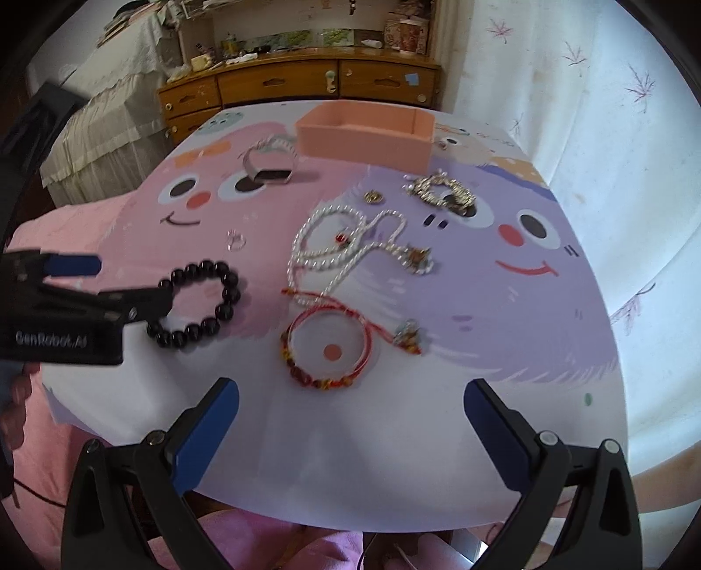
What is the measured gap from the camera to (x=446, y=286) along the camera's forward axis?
21.3 centimetres

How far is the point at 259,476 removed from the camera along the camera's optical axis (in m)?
0.14

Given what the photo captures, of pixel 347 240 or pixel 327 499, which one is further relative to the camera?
pixel 347 240

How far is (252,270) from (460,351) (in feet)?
0.59

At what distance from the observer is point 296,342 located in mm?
187

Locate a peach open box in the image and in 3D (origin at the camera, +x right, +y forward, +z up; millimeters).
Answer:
(368, 134), at (20, 269, 196)

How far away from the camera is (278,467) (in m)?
0.14

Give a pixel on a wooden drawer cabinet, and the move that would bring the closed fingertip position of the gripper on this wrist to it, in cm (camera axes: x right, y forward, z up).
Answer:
(302, 83), offset (-17.8, 59.5, 82.8)

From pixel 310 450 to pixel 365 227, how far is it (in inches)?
7.39

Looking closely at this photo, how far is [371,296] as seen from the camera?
0.21 metres

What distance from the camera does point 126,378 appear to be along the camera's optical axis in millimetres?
162

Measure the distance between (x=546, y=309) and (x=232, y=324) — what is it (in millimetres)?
275

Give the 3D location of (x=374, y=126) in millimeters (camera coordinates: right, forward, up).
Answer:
(37, 364, 283)

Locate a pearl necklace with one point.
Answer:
(346, 250)

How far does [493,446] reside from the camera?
78 mm

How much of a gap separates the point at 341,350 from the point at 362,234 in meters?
0.11

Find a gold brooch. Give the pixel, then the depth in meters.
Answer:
(443, 193), 0.280 meters

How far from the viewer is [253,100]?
78.5 centimetres

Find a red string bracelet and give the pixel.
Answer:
(327,347)

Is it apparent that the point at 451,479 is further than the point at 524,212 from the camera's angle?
No

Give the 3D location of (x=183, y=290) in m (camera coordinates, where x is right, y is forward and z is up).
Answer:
(-0.151, 0.207, 0.010)

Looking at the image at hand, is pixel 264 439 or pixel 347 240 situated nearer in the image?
pixel 264 439
